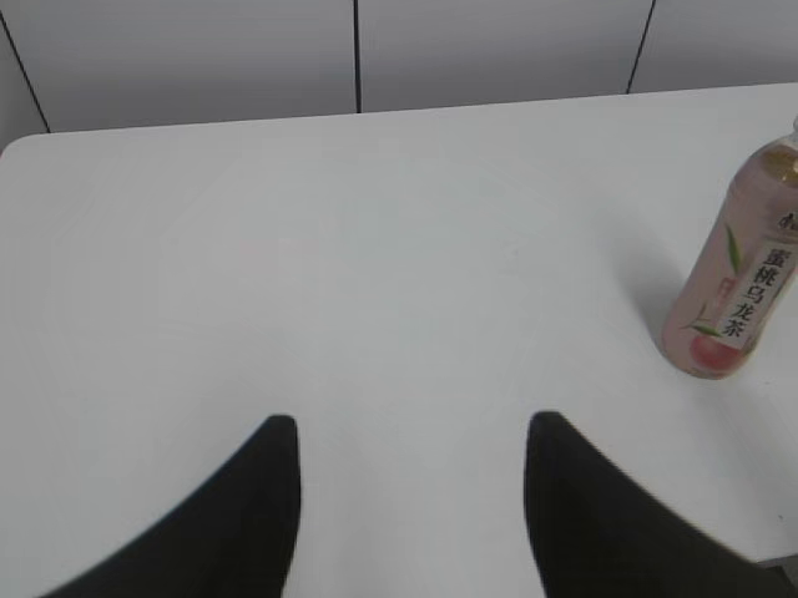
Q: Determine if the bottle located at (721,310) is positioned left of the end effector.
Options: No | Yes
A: No
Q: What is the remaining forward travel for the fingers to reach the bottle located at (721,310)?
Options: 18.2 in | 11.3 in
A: 11.3 in
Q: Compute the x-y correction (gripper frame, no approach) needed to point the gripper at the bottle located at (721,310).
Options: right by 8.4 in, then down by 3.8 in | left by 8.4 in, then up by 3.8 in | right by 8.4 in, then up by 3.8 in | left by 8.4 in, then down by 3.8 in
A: right by 8.4 in, then down by 3.8 in
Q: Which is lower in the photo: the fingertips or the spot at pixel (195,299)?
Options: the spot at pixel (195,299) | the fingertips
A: the fingertips
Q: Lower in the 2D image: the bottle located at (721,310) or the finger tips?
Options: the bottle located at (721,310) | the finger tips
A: the finger tips
